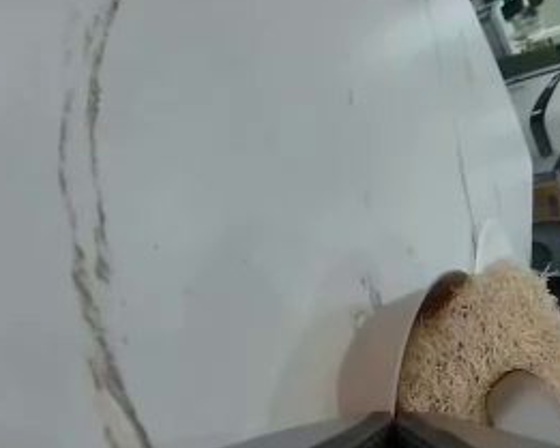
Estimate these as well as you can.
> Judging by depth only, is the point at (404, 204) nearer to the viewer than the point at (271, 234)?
no
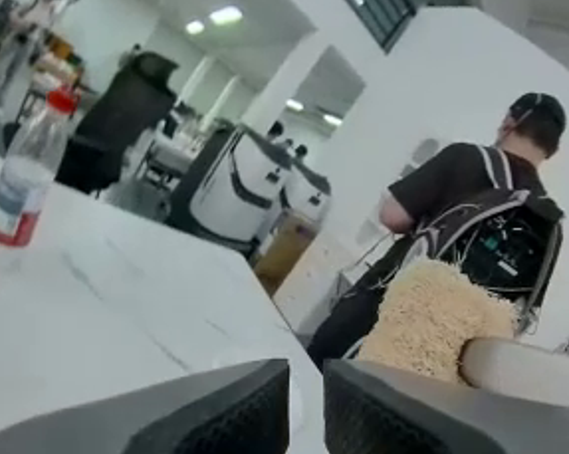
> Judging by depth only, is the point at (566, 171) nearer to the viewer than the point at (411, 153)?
yes
